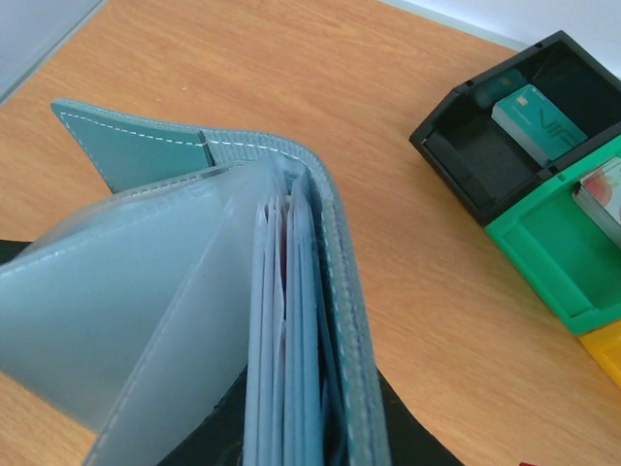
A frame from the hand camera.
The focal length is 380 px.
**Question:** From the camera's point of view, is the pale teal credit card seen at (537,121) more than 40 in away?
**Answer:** no

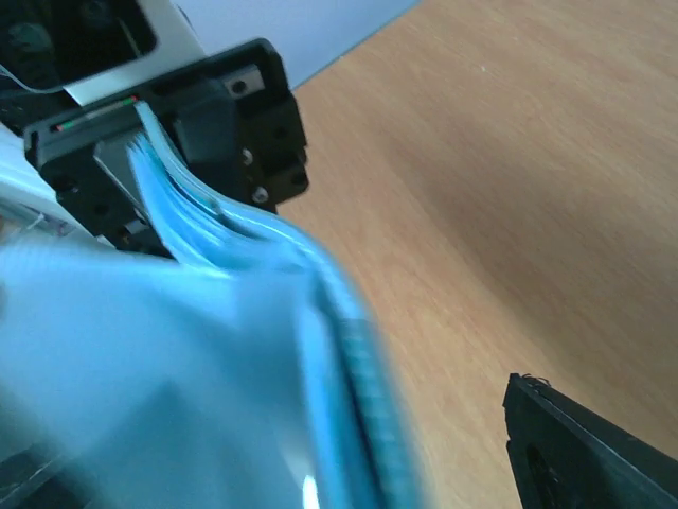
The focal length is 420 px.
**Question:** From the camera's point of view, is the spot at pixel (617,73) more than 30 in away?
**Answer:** no

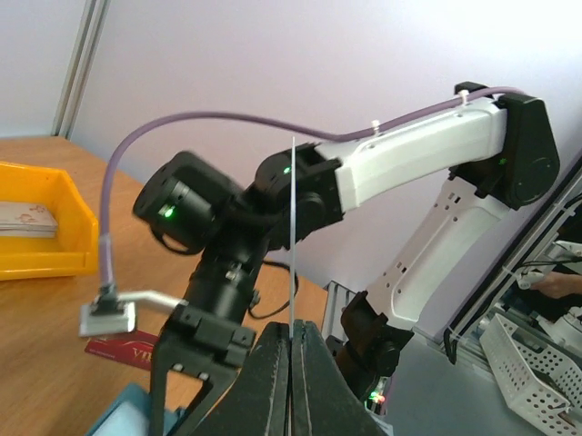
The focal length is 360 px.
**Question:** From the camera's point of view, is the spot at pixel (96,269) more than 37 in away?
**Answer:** no

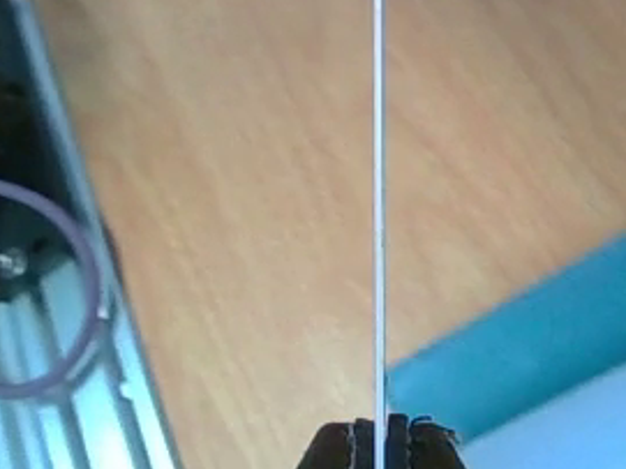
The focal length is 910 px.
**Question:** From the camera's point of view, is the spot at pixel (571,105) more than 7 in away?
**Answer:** yes

